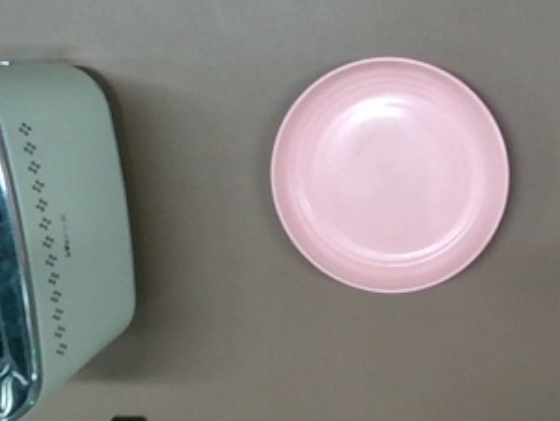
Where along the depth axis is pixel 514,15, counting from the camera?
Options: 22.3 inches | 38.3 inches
22.3 inches
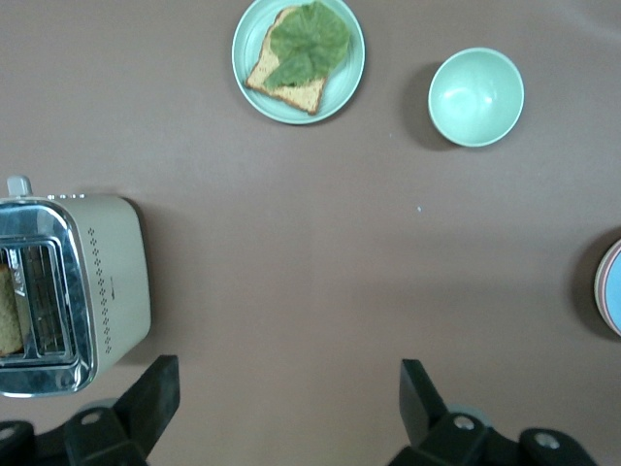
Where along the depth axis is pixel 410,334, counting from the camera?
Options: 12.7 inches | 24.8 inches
24.8 inches
